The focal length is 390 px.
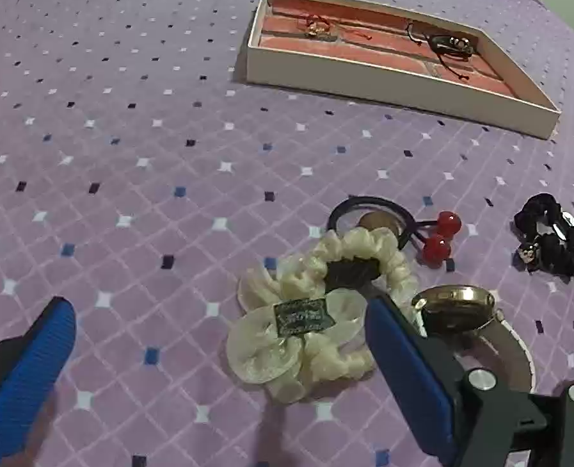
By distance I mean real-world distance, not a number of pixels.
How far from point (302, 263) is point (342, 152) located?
125 millimetres

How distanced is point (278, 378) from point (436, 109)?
28.4 centimetres

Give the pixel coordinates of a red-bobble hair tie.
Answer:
(441, 234)

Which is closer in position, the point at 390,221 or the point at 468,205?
the point at 390,221

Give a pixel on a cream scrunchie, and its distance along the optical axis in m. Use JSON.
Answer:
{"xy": [313, 318], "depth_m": 0.169}

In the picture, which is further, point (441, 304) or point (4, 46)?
point (4, 46)

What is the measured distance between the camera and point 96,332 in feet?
0.534

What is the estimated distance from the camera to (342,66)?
31.2cm

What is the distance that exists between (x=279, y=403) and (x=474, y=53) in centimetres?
54.7

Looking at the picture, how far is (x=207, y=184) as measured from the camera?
0.234 meters

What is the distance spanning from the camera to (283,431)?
0.503 feet

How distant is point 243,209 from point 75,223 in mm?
96

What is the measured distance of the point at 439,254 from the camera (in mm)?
212

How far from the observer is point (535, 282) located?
0.215m

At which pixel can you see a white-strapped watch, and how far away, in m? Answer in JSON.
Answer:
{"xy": [461, 311], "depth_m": 0.167}

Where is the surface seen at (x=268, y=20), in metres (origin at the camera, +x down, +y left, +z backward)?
(-0.269, 0.016, -0.450)

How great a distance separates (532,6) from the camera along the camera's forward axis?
93.9cm

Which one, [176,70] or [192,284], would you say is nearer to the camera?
[192,284]

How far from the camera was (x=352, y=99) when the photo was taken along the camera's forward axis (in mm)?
331

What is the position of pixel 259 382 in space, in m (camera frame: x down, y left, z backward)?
(0.063, 0.010, -0.158)
